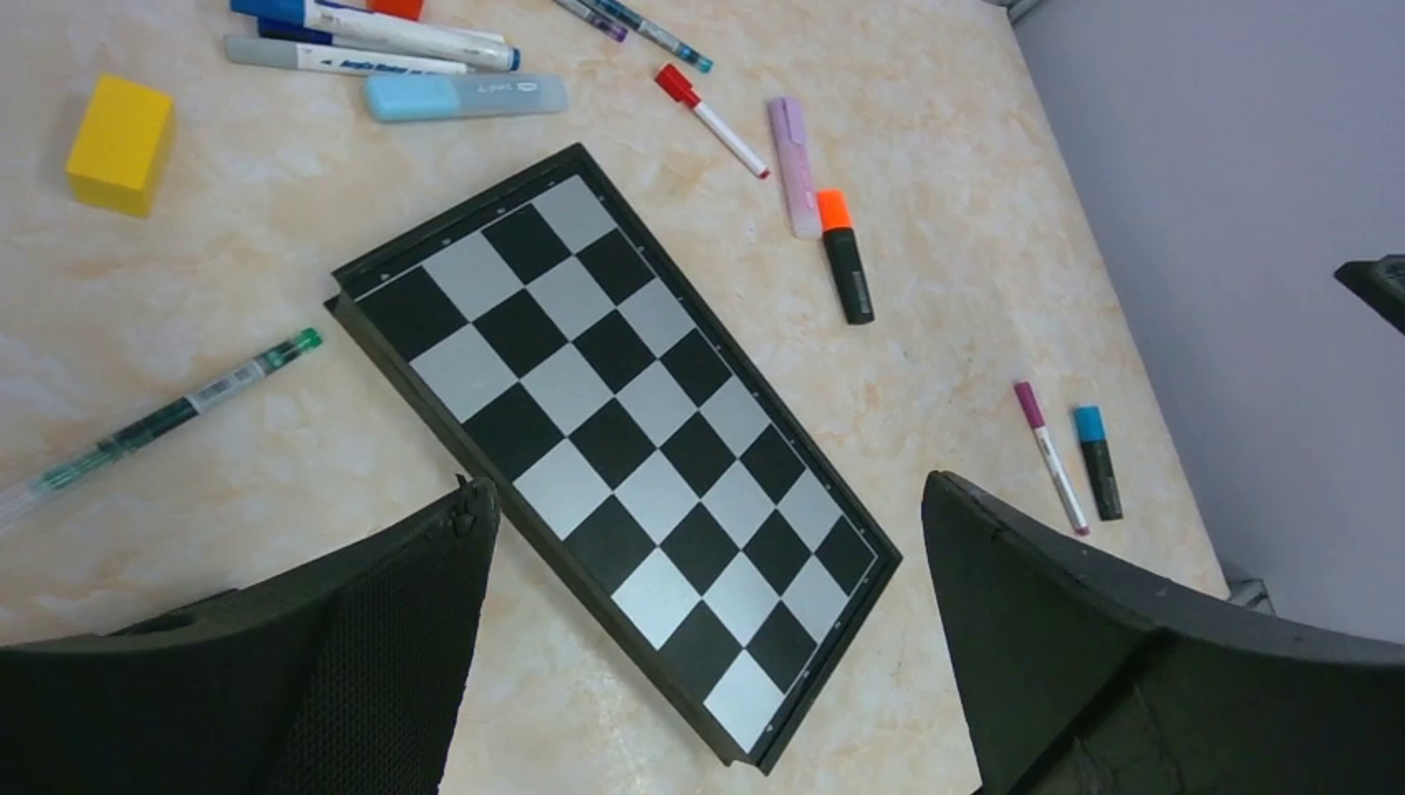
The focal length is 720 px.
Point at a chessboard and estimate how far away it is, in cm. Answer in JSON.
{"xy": [539, 330], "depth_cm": 35.9}
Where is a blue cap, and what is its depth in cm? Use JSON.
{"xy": [1086, 414], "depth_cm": 66.0}
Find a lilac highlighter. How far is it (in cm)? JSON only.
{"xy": [787, 120], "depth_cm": 54.9}
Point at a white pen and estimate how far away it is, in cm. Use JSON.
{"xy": [251, 50], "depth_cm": 35.2}
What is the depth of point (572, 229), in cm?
38.6
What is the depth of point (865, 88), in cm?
64.2
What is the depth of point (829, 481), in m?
0.433
